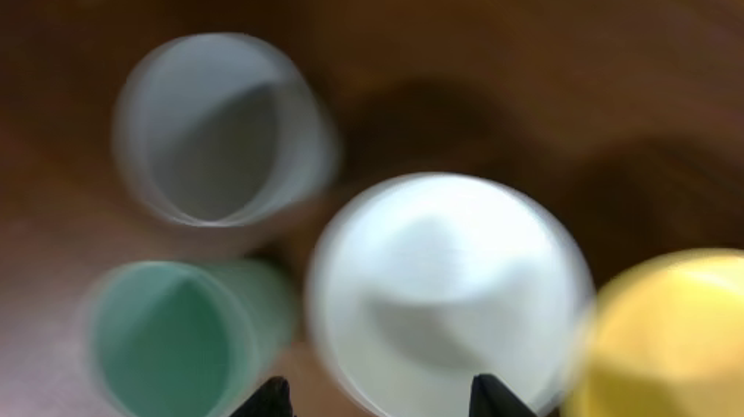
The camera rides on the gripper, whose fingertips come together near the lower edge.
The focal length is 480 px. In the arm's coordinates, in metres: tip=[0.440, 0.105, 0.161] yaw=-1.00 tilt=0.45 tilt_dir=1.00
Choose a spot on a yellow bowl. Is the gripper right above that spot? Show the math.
Yellow bowl: at (710, 407)
Where the gripper would land: (446, 279)
Gap right in the picture ≈ 0.133 m
Gap up in the picture ≈ -0.058 m
Picture right, in the arm's axes = (cos(yaw), sin(yaw)) = (cos(-1.00), sin(-1.00)) = (0.540, -0.841)
Picture up, in the arm's axes = (-sin(yaw), cos(yaw)) = (0.841, 0.540)
Move = gap right × picture right + gap up × picture up = 0.133 × (0.540, -0.841) + (-0.058) × (0.841, 0.540) = (0.023, -0.143) m
New position = tip + move = (0.440, 0.105) + (0.023, -0.143) = (0.463, -0.038) m
Distance to move = √(0.023² + (-0.143)²) = 0.145 m
Lined up (within 0.02 m)? 0.145 ≥ 0.02, so no
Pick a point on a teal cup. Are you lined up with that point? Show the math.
Teal cup: at (190, 328)
Where the gripper would land: (446, 279)
Gap right in the picture ≈ -0.134 m
Gap up in the picture ≈ -0.027 m
Picture right, in the arm's axes = (cos(yaw), sin(yaw)) = (cos(-1.00), sin(-1.00)) = (0.540, -0.841)
Picture up, in the arm's axes = (-sin(yaw), cos(yaw)) = (0.841, 0.540)
Move = gap right × picture right + gap up × picture up = -0.134 × (0.540, -0.841) + (-0.027) × (0.841, 0.540) = (-0.095, 0.098) m
New position = tip + move = (0.440, 0.105) + (-0.095, 0.098) = (0.345, 0.203) m
Distance to move = √((-0.095)² + 0.098²) = 0.136 m
Lined up (within 0.02 m)? 0.136 ≥ 0.02, so no
